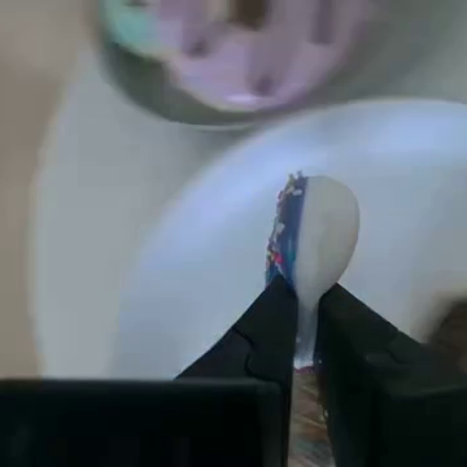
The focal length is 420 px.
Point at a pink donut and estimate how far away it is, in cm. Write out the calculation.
Pixel: (257, 51)
Edges: (167, 55), (347, 55)
Apparent size = 347 − 167 = 180 px
Actual size ≈ 6.9 cm
Depth = focal length × actual size / apparent size = 420 × 6.9 / 180 = 16.1 cm
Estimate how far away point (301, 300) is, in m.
0.09
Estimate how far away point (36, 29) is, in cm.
28.6
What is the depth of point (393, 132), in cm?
15.0
